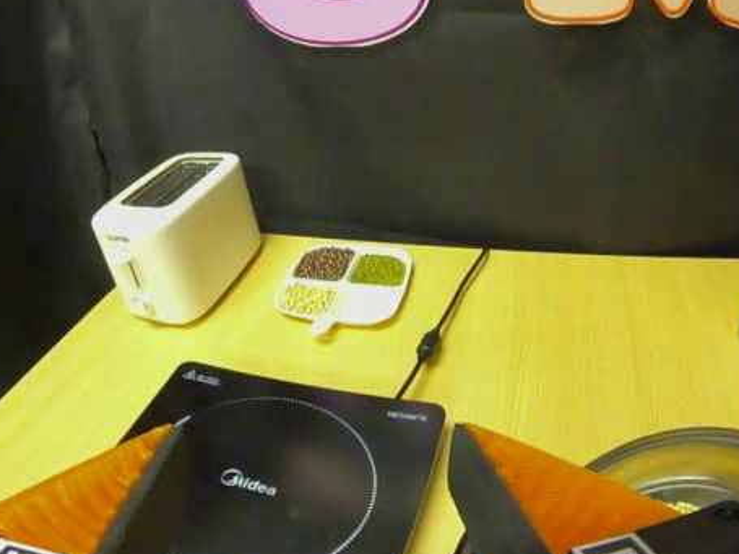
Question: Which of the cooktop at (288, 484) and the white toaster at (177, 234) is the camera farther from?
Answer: The white toaster.

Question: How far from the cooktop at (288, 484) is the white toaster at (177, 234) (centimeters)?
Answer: Roughly 30.1 cm.

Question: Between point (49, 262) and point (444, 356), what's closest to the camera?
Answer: Point (444, 356).

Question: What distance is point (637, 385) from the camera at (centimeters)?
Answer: Roughly 44.7 cm.

